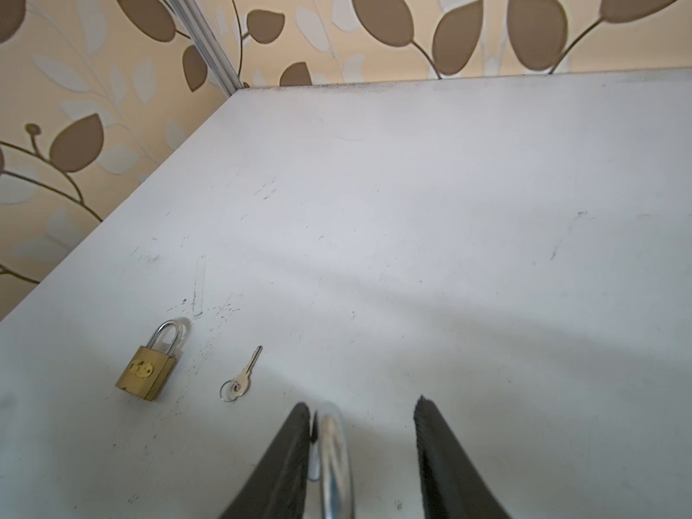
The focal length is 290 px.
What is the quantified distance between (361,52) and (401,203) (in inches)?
13.23

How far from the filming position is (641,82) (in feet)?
1.014

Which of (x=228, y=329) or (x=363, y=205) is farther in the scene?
(x=363, y=205)

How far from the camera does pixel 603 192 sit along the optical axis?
254 millimetres

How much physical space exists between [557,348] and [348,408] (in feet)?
0.527

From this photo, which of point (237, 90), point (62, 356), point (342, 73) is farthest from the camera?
point (237, 90)

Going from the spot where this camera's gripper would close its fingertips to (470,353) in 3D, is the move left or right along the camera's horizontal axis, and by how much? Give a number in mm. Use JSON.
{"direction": "right", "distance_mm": 93}

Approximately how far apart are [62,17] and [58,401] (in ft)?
1.809

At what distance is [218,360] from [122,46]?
0.605m

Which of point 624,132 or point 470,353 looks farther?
point 624,132

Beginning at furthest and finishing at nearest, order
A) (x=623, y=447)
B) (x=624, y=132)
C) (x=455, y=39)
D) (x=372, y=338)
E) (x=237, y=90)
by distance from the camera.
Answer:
(x=237, y=90)
(x=455, y=39)
(x=624, y=132)
(x=372, y=338)
(x=623, y=447)

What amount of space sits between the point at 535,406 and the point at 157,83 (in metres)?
0.797

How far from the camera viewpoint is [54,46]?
1.611ft

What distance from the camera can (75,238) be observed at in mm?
569

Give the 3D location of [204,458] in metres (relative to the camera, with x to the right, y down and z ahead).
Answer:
(-0.115, 0.152, 0.250)

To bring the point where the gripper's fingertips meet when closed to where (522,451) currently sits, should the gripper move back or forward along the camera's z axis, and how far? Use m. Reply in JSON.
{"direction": "forward", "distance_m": 0.086}

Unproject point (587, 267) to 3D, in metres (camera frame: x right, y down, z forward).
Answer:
(0.197, 0.006, 0.226)

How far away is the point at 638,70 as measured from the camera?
337mm

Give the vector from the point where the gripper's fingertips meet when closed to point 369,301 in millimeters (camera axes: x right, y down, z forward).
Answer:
(19, -11, 180)

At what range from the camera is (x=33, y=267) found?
1.753 feet

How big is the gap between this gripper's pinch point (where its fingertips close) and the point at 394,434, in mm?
139

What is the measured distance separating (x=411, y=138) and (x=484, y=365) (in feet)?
0.936

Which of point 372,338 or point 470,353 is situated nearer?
point 470,353

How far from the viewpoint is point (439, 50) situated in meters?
0.442

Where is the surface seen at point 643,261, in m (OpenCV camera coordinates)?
(0.233, 0.001, 0.214)

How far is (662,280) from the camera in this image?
203 millimetres

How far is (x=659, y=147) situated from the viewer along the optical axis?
259 mm
